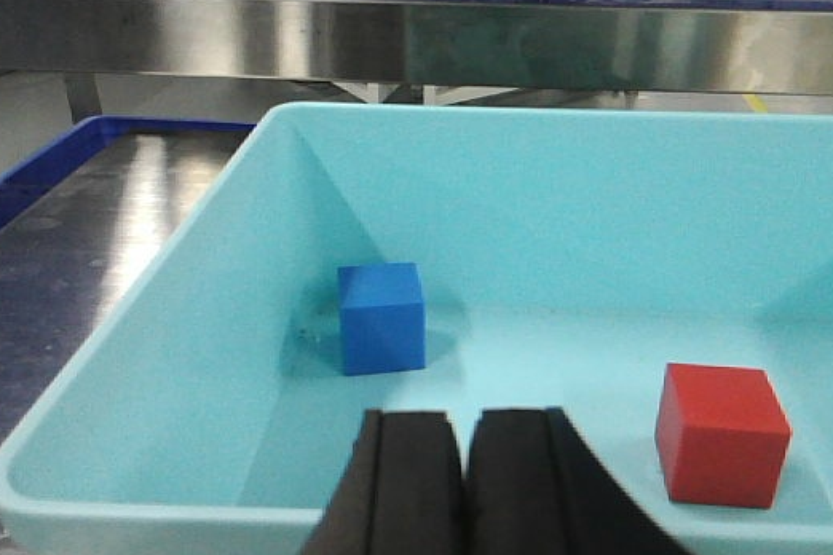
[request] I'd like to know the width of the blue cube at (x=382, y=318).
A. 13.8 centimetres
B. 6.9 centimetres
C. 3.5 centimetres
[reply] C
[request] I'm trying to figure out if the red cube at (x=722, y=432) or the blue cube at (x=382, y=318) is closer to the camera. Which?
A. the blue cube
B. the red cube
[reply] B
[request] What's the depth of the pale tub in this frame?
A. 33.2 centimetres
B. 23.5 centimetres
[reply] B
